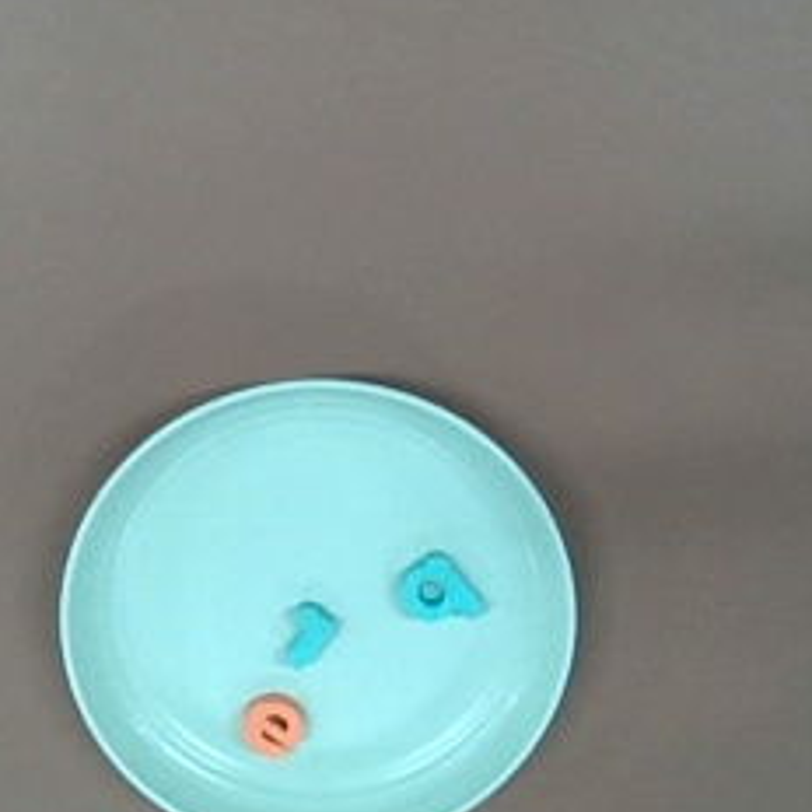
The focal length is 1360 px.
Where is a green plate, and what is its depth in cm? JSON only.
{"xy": [166, 593], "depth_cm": 54.0}
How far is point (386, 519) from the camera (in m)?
0.533
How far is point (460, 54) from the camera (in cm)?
49.4
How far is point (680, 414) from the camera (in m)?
0.527
